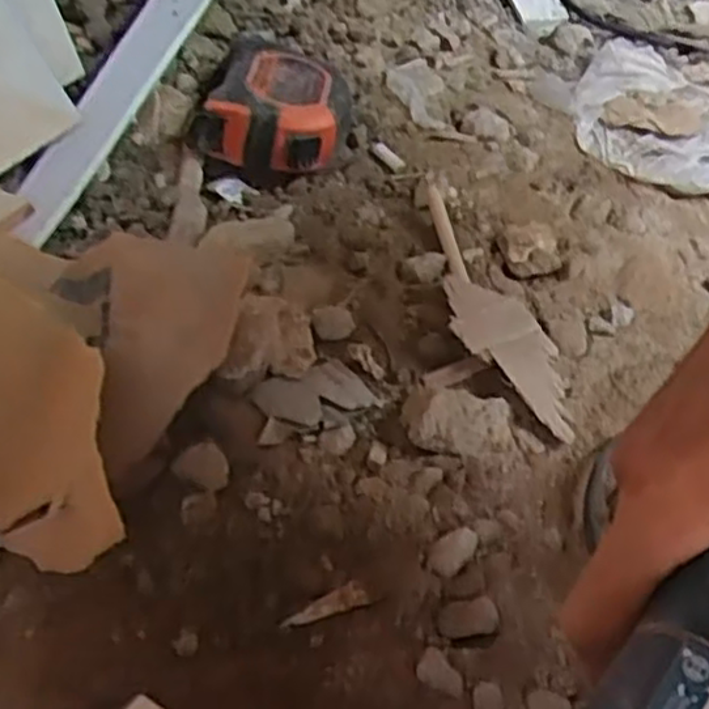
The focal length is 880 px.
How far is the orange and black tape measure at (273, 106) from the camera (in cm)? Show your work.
Edge pixels: (193, 123), (351, 123)
Actual size ≈ 9.8 cm
Size in pixels = 351 − 193 = 158 px
Distance from the camera = focal length × actual size / size in pixels = 880 × 9.8 / 158 = 54.6 cm
